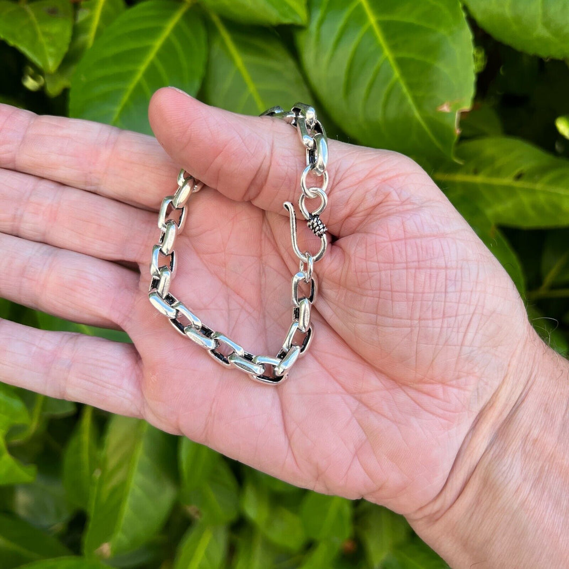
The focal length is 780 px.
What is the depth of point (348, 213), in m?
0.247
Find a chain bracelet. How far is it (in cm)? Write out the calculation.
Pixel: (305, 264)
Endpoints: (214, 358), (307, 105)
Size in the image = √((307 - 214)² + (358 - 105)²) = 270 px
Physical size ≈ 8.4 cm
Depth = focal length · physical size / size in the image = 780 · 8.4 / 270 = 24.3 cm
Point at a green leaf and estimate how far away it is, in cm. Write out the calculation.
Pixel: (131, 487)
Endpoints: (111, 556), (148, 424)
Size in the image = √((148 - 111)² + (556 - 424)²) = 137 px
Physical size ≈ 5.0 cm
Depth = focal length · physical size / size in the image = 780 · 5.0 / 137 = 28.5 cm
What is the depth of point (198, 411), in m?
0.244
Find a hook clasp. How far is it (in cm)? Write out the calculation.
Pixel: (296, 242)
Endpoints: (283, 204), (316, 260)
Size in the image = √((316 - 283)² + (260 - 204)²) = 65 px
Physical size ≈ 2.0 cm
Depth = focal length · physical size / size in the image = 780 · 2.0 / 65 = 24.0 cm
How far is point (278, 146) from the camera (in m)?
0.236
